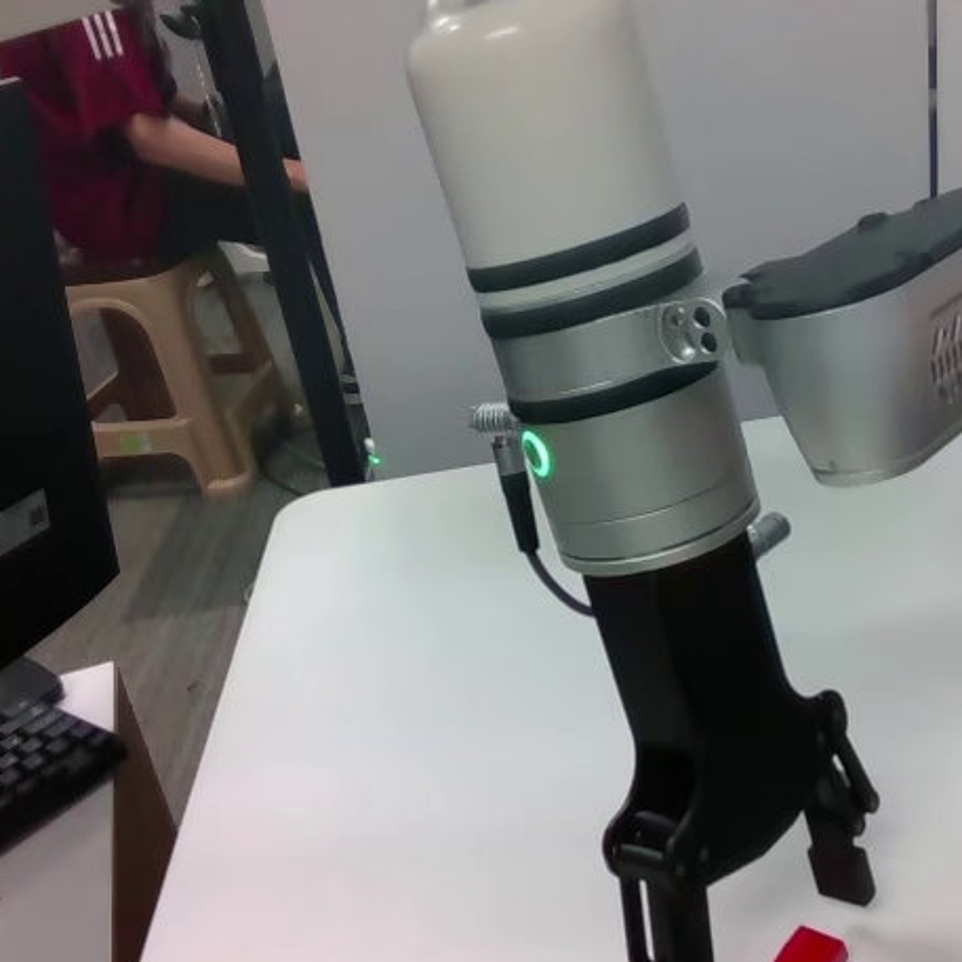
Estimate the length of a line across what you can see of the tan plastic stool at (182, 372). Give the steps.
Actual span ≈ 42.2 cm
Edges: (162, 266), (206, 494)
Span in the image = sqrt((206 - 162)^2 + (494 - 266)^2) = 232 px
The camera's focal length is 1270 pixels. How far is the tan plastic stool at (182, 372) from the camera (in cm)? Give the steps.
Depth = focal length * actual span / span in the image = 1270 * 42.2 / 232 = 231.0 cm
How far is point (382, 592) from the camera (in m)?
0.639
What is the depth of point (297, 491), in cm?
234.5
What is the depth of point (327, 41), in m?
0.722
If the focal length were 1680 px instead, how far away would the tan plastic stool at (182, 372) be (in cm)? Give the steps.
Depth = focal length * actual span / span in the image = 1680 * 42.2 / 232 = 305.6 cm
